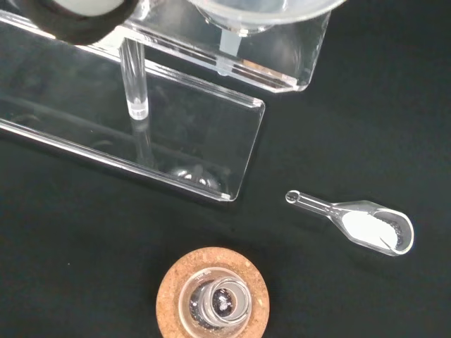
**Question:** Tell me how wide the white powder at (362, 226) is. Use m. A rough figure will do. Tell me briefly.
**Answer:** In reality, the white powder at (362, 226) is 0.02 meters wide.

